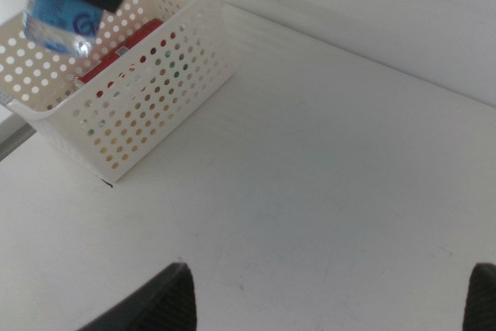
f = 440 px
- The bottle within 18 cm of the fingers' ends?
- no
